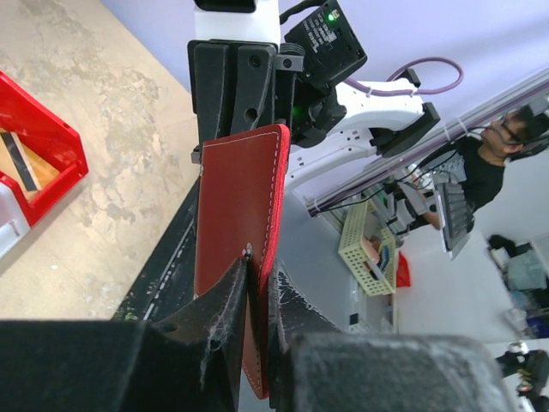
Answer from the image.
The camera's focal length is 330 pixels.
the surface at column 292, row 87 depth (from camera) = 24.3 cm
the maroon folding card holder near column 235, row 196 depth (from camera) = 14.9 cm
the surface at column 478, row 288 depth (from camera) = 277.0 cm
